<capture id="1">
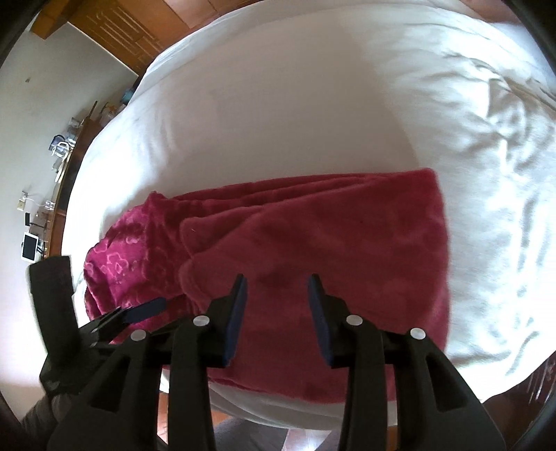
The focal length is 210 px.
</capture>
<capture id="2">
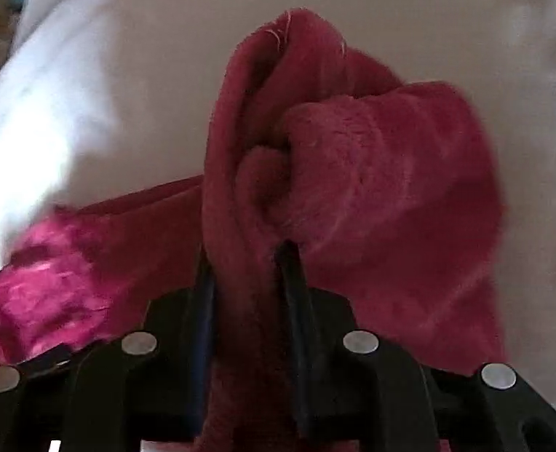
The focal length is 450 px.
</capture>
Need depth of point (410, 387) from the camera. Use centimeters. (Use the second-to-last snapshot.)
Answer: ~5 cm
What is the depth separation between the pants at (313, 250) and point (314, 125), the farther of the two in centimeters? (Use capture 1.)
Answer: ~8 cm
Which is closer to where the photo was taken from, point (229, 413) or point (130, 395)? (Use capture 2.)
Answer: point (130, 395)
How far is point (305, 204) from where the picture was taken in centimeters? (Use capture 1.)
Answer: ~18 cm
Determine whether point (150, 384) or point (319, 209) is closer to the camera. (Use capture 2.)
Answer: point (150, 384)
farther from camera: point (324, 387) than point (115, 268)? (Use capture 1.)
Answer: no
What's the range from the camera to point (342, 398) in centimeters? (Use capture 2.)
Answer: ~8 cm
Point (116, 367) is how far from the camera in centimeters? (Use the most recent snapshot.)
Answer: ~8 cm
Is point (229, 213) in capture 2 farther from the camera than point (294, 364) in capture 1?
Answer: no
